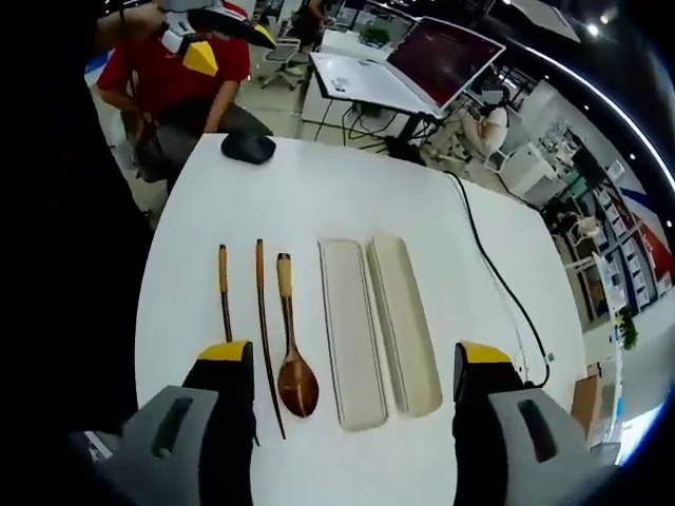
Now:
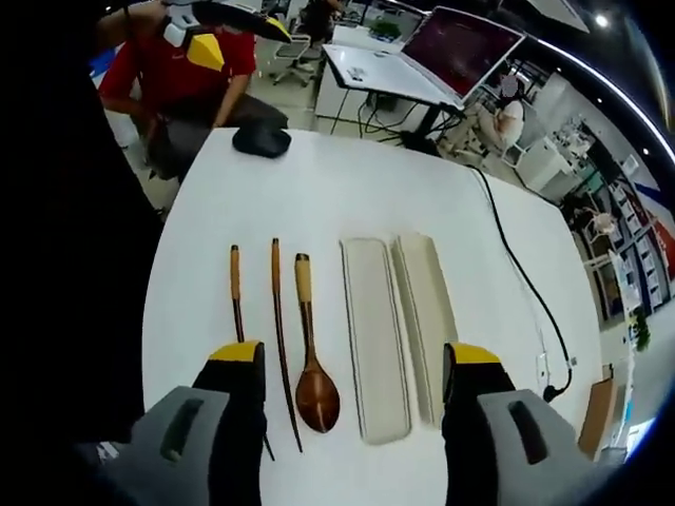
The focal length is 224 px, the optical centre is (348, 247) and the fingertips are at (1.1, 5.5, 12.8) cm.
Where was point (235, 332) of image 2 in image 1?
[223, 325]
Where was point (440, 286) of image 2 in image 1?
[411, 286]
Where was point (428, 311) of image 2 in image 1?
[400, 309]
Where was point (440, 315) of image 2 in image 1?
[411, 312]
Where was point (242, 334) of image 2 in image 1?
[230, 327]
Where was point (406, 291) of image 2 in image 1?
[379, 289]
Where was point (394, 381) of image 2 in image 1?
[370, 372]
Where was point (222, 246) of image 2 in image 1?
[210, 247]
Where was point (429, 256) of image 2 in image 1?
[402, 258]
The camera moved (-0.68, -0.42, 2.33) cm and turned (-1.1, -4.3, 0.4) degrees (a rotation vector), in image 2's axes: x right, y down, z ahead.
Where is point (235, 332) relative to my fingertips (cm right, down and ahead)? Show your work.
In image 1: (223, 325)
Lens distortion: significant, but it mostly cancels in the depth
With the camera's turn undone = (223, 325) rotated by (1.1, 4.3, -0.4) degrees = (245, 318)
Parallax in y = 318 − 332 = -14 px
Pixels from centre = 318 − 247 = 71 px
Depth = (focal length × move down − pixels from centre × move ahead) ÷ parallax = (224 × (-0.42) − 71 × 2.33) ÷ (-14) = (-94.08 − 165.43) ÷ (-14) = -259.51 ÷ (-14) = 18.5 cm
Right of the camera ≈ -10.9 cm
Down from the camera ≈ 8.2 cm
Offset = (right, down, depth) − fingertips = (-10.9, 8.2, 18.5) − (1.1, 5.5, 12.8) = (-12.0, 2.7, 5.7) cm
Would closing now pinch that exact spot? no
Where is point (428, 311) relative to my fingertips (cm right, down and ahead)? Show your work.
In image 1: (400, 309)
Lens distortion: too large to triangulate
Depth ≈ 23.8 cm
Right of the camera ≈ 9.2 cm
Down from the camera ≈ 7.3 cm
Offset = (right, down, depth) − fingertips = (9.2, 7.3, 23.8) − (1.1, 5.5, 12.8) = (8.1, 1.8, 11.0) cm
Would closing now pinch that exact spot? no
